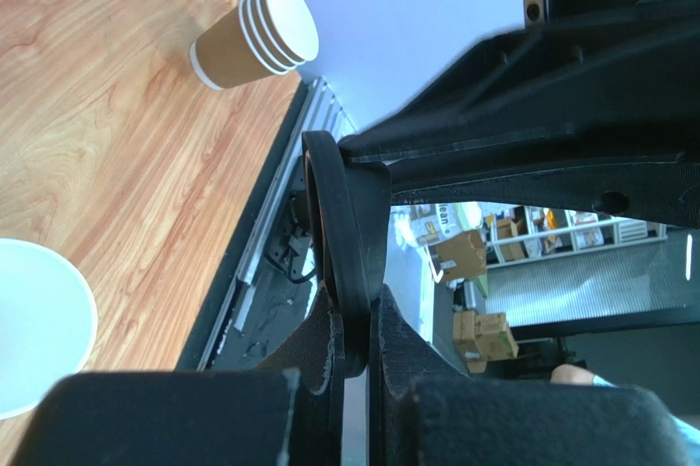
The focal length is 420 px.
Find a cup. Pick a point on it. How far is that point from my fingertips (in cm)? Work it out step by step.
Where the fingertips would meet: pixel (358, 290), depth ≈ 14.9 cm
Cup: pixel (19, 318), depth ≈ 25.1 cm
Ahead = object depth - fingertip depth = 25.1 - 14.9 = 10.2 cm
Right of the fingertips ≈ -20.5 cm
Down from the fingertips ≈ 3.0 cm
Distance = sqrt(ahead^2 + right^2 + down^2) = sqrt(10.2^2 + (-20.5)^2 + 3.0^2) = 23.1 cm
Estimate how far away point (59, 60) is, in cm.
35.1
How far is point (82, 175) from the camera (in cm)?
34.9
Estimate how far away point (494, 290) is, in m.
4.422
